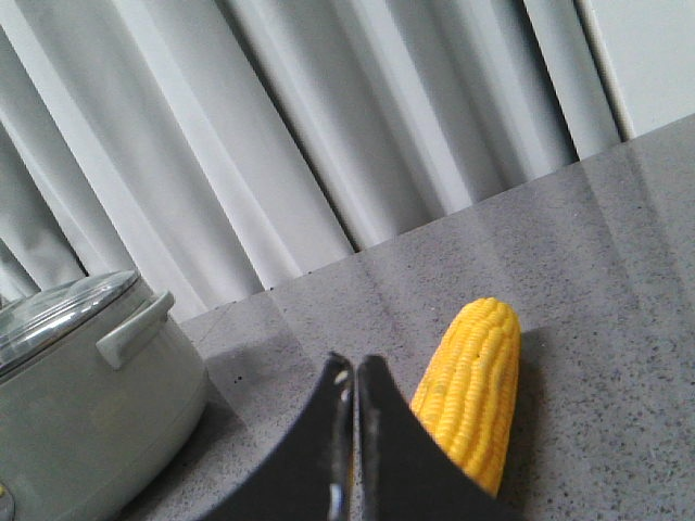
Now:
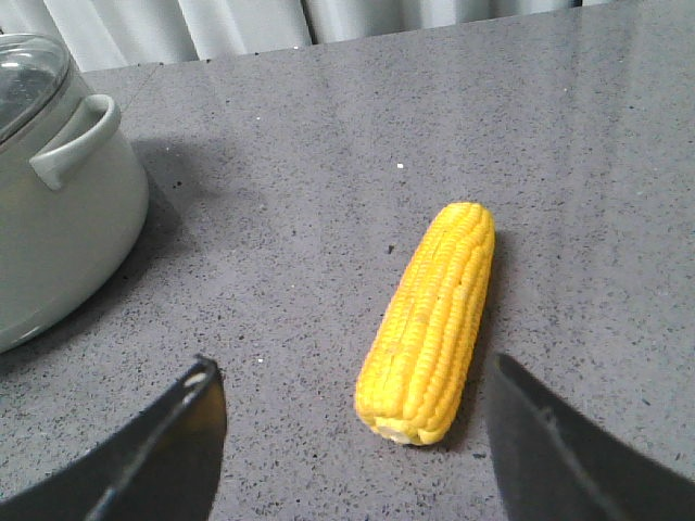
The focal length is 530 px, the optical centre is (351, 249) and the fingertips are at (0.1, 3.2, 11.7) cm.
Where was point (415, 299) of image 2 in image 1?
[432, 377]
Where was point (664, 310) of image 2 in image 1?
out of view
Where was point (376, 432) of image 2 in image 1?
out of view
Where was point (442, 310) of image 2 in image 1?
[461, 379]
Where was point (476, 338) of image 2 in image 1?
[509, 408]
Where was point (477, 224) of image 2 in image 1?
[492, 311]
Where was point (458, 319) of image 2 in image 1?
[480, 386]
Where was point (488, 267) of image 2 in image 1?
[512, 346]
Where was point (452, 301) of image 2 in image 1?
[471, 371]
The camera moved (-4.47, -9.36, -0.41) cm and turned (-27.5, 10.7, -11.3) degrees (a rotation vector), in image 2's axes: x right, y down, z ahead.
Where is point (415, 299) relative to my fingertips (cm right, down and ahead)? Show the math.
In image 1: (432, 377)
Lens distortion: small
Corrected for the turn = (432, 377) rotated by (27.5, -10.7, 11.3) degrees = (330, 122)
Parallax in y = 122 − 299 = -177 px
Pixels from centre = 122 − 249 = -127 px
Depth = (focal length × move down − pixels from centre × move ahead) / parallax = (530 × (-9.36) − (-127) × (-0.41)) / (-177) = (-4960.8 − 52.07) / (-177) = -5012.87 / (-177) = 28.3 cm
Right of the camera = (x − centre x) × depth / focal length = (415 − 351) × 28.3 / 530 = 3.4 cm
Down from the camera = (y − centre y) × depth / focal length = (299 − 249) × 28.3 / 530 = 2.7 cm
Offset = (right, down, depth) − fingertips = (3.4, 2.7, 28.3) − (0.1, 3.2, 11.7) = (3.3, -0.5, 16.6) cm
Between the fingers? no
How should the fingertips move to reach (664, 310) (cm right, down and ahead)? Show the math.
In image 1: out of view, so can't triangulate
Depth ≈ 30.2 cm
Right of the camera ≈ 17.6 cm
Down from the camera ≈ 3.5 cm
Offset = (right, down, depth) − fingertips = (17.6, 3.5, 30.2) − (0.1, 3.2, 11.7) = (17.5, 0.3, 18.5) cm
Between the fingers? no
